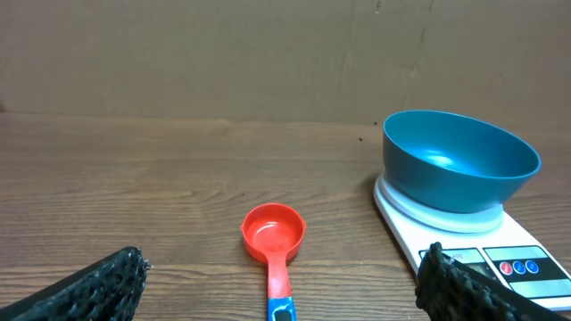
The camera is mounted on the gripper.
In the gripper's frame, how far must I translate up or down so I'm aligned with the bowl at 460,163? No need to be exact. down: 11cm
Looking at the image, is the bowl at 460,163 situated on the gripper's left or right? right
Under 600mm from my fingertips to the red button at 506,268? yes
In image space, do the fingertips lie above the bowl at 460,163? no
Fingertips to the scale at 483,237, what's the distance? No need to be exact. approximately 31cm
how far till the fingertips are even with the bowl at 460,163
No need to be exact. approximately 29cm
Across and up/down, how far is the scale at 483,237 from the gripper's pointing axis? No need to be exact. right: 22cm and down: 14cm
